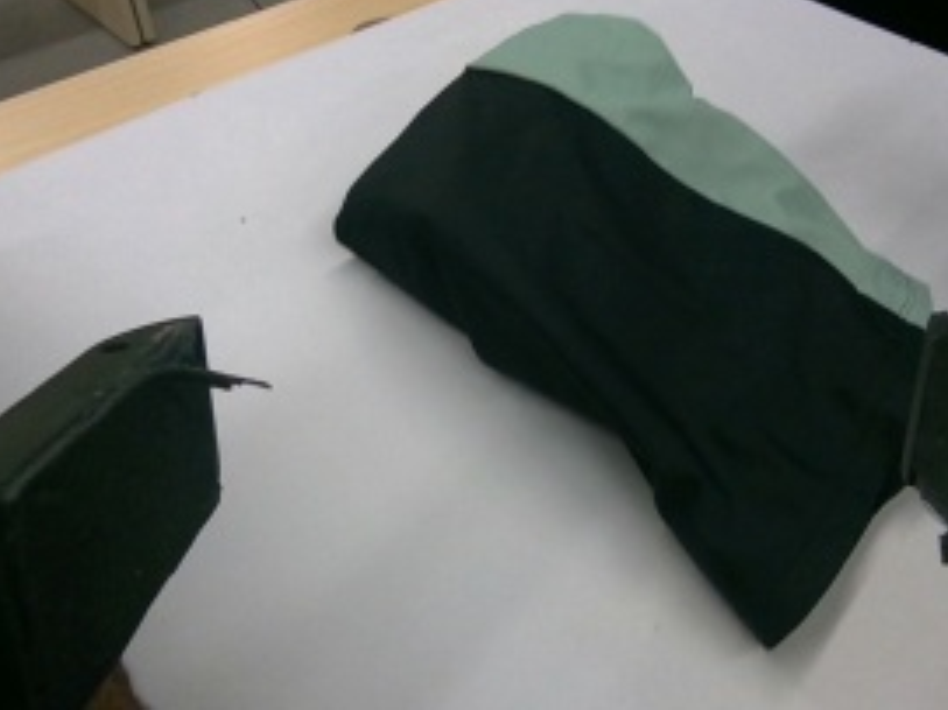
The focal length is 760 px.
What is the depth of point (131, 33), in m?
1.594
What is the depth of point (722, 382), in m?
0.264
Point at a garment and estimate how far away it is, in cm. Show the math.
Pixel: (645, 271)
Opposite edges: (447, 87), (883, 502)
Apparent size = √((883 − 447)² + (502 − 87)²) = 602 px
Real size ≈ 23.8 cm
Distance = focal length × real size ÷ apparent size = 760 × 23.8 ÷ 602 = 30.0 cm
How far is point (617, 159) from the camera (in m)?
0.303
